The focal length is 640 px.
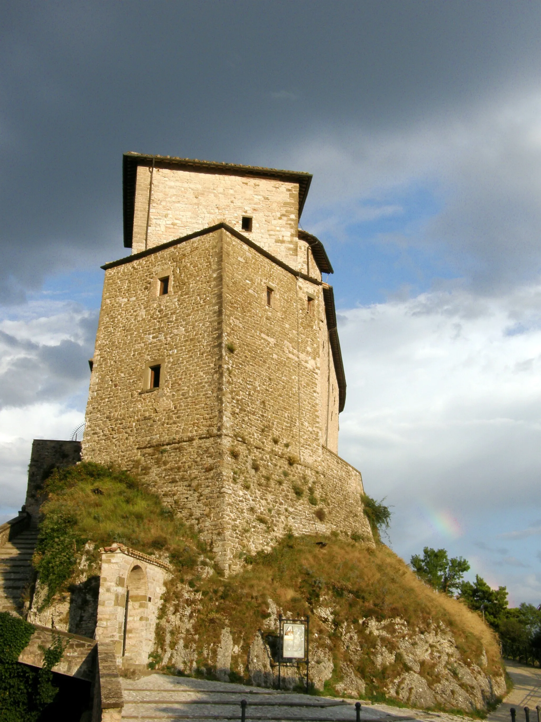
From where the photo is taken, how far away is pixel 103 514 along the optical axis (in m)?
17.9

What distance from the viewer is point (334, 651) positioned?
16203 millimetres

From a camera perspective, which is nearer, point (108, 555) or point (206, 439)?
point (108, 555)

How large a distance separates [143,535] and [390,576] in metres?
7.77

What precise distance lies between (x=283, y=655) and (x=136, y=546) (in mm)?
4711

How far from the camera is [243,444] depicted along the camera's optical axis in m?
20.0

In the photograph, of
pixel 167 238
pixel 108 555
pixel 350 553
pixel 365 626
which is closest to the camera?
pixel 108 555

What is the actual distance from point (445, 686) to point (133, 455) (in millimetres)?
11308

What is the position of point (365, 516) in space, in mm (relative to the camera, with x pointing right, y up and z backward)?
(3881, -6376, -26062)

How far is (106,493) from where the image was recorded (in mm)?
19219

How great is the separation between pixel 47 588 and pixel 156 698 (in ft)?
17.0

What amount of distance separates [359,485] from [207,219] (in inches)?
495

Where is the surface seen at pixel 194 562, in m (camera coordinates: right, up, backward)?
(-2.02, -5.38, -16.95)

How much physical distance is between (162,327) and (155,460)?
15.9 ft

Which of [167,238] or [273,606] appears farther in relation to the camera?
[167,238]

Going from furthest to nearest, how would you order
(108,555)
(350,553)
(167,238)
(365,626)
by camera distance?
(167,238) → (350,553) → (365,626) → (108,555)

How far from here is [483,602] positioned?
58000mm

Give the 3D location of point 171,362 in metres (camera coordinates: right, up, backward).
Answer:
(-3.31, -0.04, -21.33)

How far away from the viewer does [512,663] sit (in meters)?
51.7

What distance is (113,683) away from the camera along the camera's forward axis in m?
10.8

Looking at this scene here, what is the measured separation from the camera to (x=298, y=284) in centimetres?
2536

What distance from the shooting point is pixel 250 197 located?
1008 inches

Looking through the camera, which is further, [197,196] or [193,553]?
[197,196]
